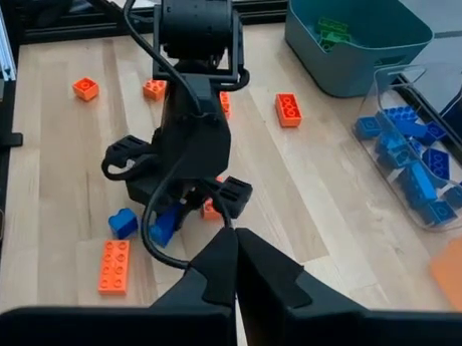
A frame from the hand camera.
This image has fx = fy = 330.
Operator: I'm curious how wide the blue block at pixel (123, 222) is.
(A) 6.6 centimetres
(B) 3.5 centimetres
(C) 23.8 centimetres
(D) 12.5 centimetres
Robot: B
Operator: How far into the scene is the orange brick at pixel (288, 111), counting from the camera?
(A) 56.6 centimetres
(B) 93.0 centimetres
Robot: A
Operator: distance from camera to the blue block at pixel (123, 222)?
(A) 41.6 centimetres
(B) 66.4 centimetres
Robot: A
